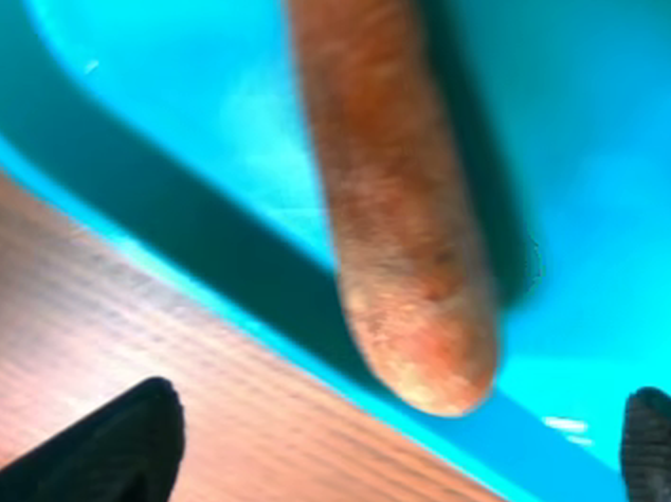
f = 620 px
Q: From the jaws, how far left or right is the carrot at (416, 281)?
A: right by 0.3 cm
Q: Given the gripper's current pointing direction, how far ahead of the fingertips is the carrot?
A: 2.0 cm
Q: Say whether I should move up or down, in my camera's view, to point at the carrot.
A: up
